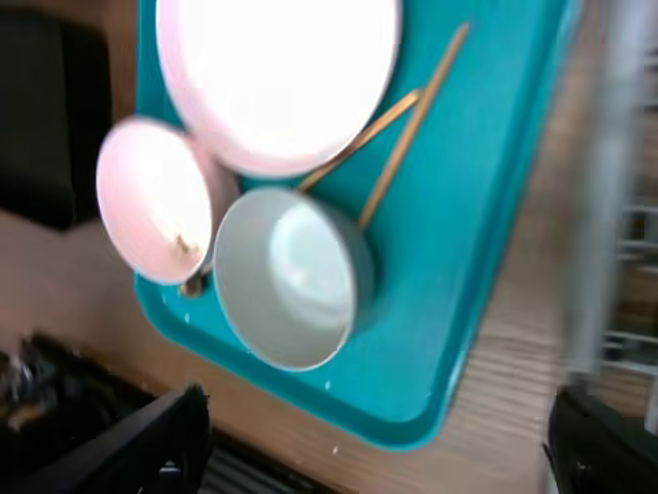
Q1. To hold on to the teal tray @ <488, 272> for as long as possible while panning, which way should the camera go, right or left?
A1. Right.

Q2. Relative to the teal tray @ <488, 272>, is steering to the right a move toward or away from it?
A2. Toward.

